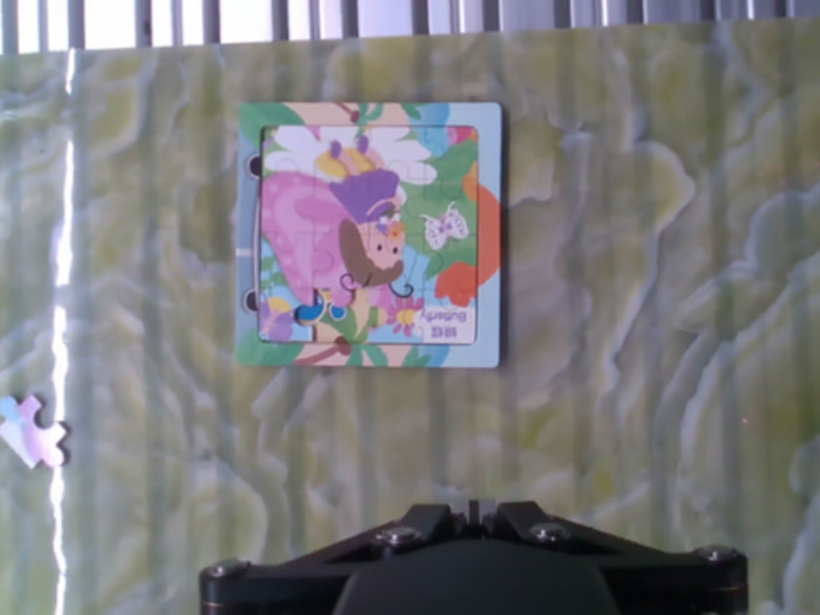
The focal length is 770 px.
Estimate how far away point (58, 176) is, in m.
0.45
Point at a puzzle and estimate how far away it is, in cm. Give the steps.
Position in the image: (33, 441)
Edge pixels: (2, 398), (62, 464)
Span in pixels = sqrt((62 - 2)^2 + (464 - 398)^2) = 89 px
Real span ≈ 5.1 cm
Depth = focal length * real span / span in pixels = 770 * 5.1 / 89 = 44.1 cm
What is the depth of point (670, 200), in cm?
42.8
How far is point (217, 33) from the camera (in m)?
0.45
